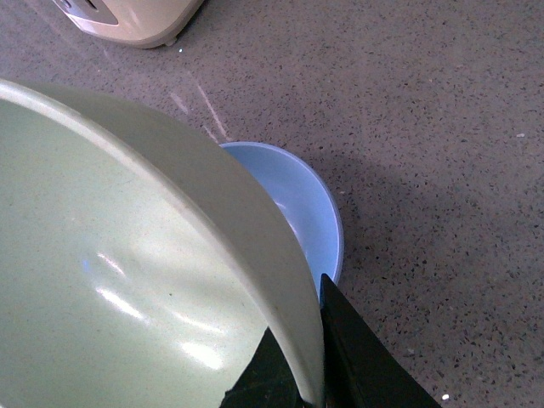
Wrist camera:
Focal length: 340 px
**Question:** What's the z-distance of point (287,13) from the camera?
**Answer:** Depth: 32.4 cm.

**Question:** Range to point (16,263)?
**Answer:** The depth is 13.0 cm.

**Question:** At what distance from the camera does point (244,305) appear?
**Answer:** I'd estimate 12.6 cm.

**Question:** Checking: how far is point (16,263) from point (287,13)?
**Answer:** approx 30.7 cm

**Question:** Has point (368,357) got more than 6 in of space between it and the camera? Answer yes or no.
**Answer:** No

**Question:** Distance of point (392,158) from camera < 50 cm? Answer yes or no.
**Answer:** Yes

